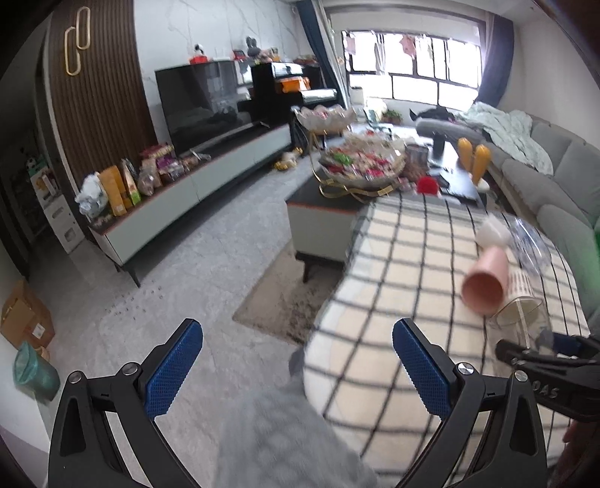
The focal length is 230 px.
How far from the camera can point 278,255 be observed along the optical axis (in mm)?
1155

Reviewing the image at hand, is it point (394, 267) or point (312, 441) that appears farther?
point (394, 267)

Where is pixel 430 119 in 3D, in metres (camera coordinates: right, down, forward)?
(1.448, -1.469, 1.876)

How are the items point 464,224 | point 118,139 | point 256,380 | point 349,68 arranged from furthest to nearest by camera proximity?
point 349,68 > point 118,139 > point 256,380 > point 464,224

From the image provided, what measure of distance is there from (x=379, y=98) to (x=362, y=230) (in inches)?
182.30

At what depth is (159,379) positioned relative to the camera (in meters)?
0.062

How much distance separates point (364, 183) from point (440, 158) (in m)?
0.779

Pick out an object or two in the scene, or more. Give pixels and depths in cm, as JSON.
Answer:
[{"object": "snack bowl", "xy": [360, 165], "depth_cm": 67.2}]

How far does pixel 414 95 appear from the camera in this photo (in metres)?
3.243

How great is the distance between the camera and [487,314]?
0.825 feet

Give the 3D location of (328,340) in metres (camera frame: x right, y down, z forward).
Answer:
(0.039, 0.107, 0.274)

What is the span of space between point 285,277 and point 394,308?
29.96 inches

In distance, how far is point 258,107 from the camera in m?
2.051

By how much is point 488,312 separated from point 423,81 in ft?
15.849

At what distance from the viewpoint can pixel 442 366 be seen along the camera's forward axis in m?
0.064

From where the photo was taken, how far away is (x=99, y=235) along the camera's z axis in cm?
84.0

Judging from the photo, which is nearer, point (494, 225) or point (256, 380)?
point (494, 225)

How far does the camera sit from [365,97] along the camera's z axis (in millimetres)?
3618
